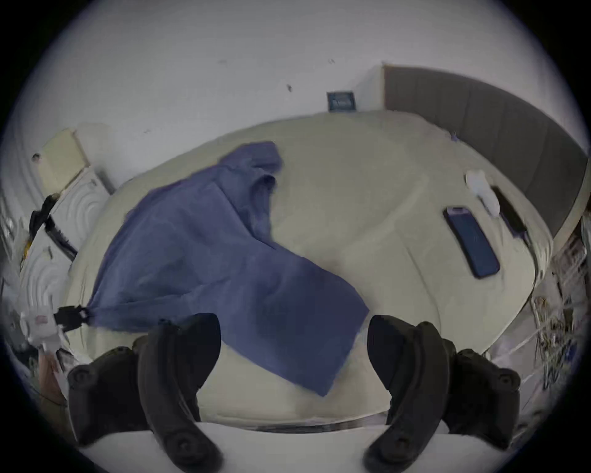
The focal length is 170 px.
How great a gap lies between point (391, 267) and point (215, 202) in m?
0.365

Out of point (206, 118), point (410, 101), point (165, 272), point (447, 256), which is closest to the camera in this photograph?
point (447, 256)

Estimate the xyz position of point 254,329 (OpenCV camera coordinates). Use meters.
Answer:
(-0.050, 0.111, 0.188)

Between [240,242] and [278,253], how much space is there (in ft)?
0.233

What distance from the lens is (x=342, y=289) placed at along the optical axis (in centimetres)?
20.4

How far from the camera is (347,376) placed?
0.466ft

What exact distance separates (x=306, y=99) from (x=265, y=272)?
1.075 m

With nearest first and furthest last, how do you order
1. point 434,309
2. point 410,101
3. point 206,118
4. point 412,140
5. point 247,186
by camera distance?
point 434,309
point 247,186
point 412,140
point 410,101
point 206,118

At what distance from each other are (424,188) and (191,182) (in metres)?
0.599

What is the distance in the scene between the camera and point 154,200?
1.428ft

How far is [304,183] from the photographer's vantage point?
35.7 centimetres

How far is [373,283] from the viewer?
203 millimetres

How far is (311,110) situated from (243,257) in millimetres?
1051

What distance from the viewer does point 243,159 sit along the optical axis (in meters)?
0.436

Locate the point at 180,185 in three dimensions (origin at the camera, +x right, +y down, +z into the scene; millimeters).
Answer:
(-359, -161, 457)

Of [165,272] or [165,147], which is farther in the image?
[165,147]

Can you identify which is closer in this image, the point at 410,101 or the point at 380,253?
the point at 380,253

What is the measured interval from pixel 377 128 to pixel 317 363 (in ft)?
2.312

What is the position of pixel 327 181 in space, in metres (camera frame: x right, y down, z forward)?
(0.065, -0.116, 0.348)

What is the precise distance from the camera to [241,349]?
17.5 cm

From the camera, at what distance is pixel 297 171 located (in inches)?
15.44

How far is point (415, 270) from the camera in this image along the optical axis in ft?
0.660
